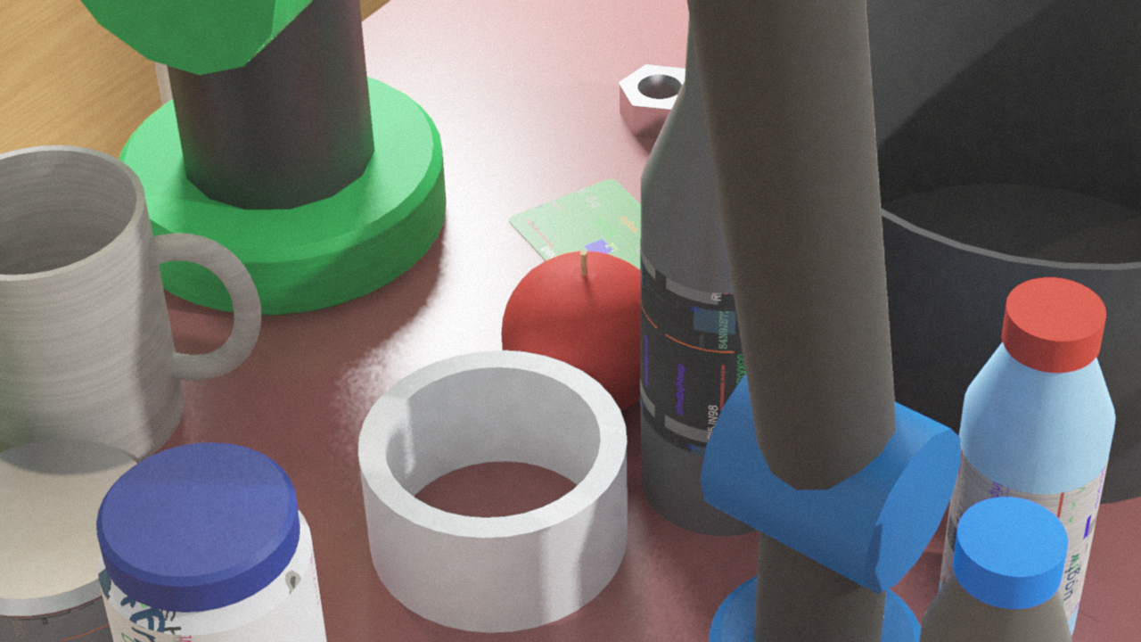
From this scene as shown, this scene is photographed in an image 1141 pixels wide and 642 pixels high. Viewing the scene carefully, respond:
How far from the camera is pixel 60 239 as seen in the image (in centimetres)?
82.0

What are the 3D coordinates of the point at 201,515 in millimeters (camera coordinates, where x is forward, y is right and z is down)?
(620, -108, 57)

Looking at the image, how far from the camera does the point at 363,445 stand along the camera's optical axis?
0.743 metres

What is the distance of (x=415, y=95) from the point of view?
988 mm

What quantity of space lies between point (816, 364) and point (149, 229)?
30.5cm

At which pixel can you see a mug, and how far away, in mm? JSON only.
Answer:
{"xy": [97, 307], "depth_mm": 754}

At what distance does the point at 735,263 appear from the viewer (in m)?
0.552

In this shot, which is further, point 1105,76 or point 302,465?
point 1105,76

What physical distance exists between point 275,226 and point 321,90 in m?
0.060

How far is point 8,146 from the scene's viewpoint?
2.314m

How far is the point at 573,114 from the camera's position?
0.974 meters

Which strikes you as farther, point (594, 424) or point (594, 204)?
point (594, 204)

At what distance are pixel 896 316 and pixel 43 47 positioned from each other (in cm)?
188.6

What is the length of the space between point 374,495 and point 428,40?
0.355 m

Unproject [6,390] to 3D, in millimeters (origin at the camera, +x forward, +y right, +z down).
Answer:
(772, -205, 25)

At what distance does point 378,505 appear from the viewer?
2.386 ft

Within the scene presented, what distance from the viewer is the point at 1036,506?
0.591 m

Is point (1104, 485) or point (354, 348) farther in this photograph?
point (354, 348)
